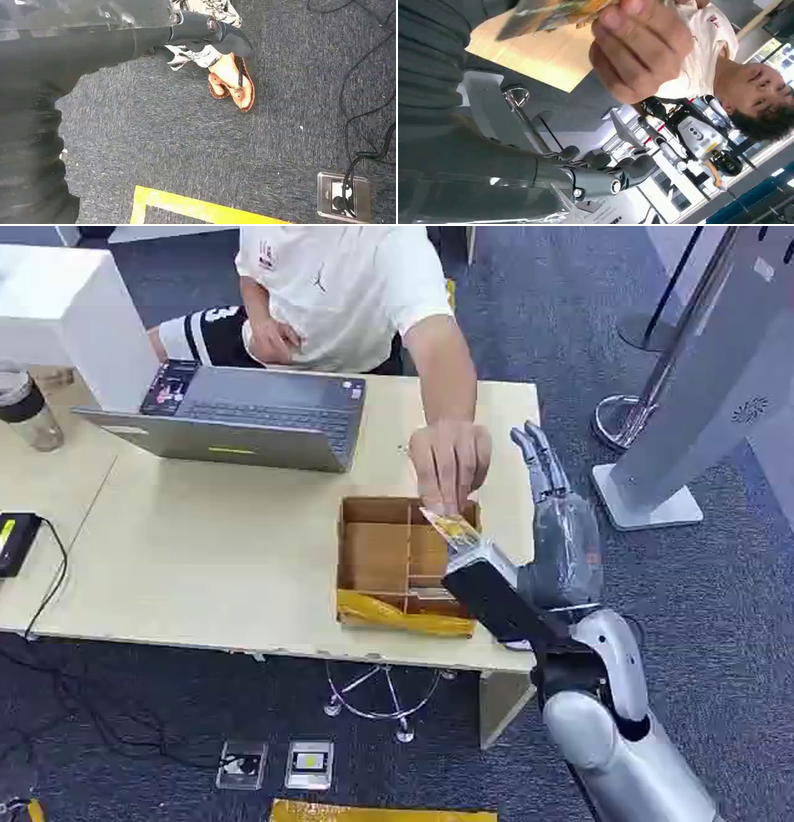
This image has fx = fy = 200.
Prompt: Find the distance between point <357, 195> and the camera. Answer in centimeters.
Response: Around 51.6 cm.

Prompt: Report the depth value at the floor socket seen at <343, 195>. Answer in centimeters.
Response: I'd say 50.2 cm.

Prompt: what is distance of point <299, 205> to the camera
Answer in centimeters.
Response: Close to 57.0 cm.

Prompt: Tell me the distance from the camera to point <96, 179>. Answer in centimeters.
Response: The camera is 87.6 cm from point <96, 179>.

